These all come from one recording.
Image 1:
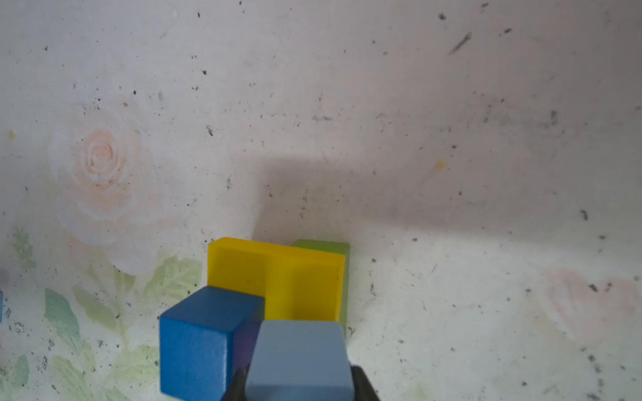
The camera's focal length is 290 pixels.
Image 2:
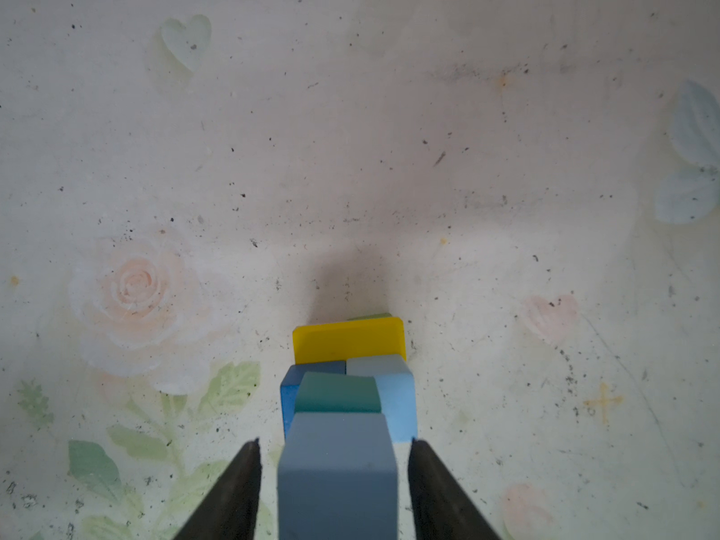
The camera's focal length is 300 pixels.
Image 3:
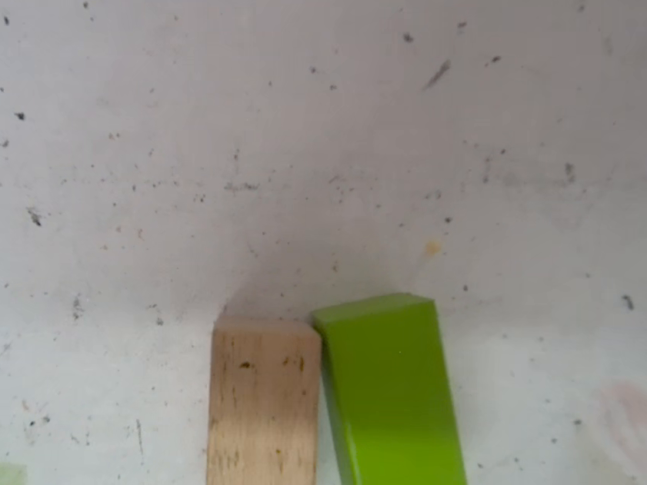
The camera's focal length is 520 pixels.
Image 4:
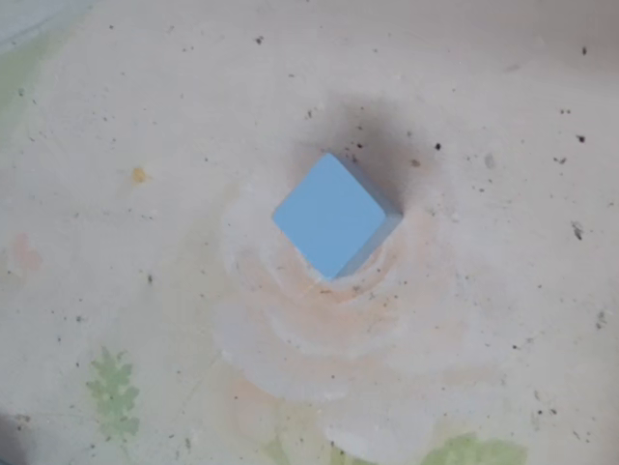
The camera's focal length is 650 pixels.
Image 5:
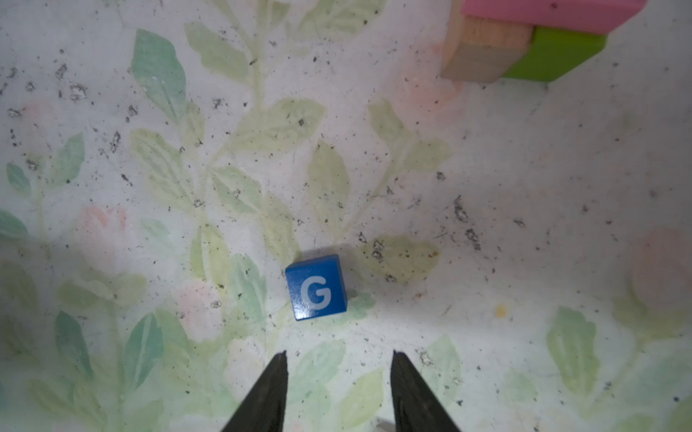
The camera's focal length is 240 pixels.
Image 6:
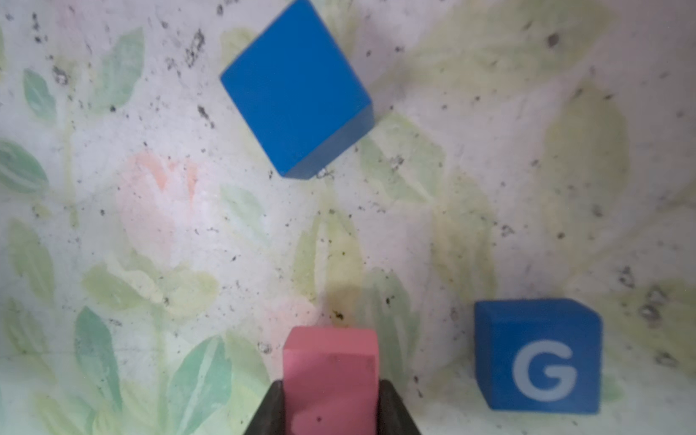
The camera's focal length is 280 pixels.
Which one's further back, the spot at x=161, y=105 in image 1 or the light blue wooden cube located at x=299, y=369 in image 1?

spot at x=161, y=105 in image 1

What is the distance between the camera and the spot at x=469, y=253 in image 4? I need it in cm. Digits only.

23.2

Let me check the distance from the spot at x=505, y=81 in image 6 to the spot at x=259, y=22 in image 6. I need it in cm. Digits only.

8.5

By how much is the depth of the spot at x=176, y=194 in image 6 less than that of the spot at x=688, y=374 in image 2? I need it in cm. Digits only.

10.8

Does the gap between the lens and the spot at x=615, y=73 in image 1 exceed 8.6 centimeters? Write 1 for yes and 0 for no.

1

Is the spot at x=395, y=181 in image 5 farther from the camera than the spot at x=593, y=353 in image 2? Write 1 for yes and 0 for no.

0

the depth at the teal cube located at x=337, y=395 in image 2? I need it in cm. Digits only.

10.7

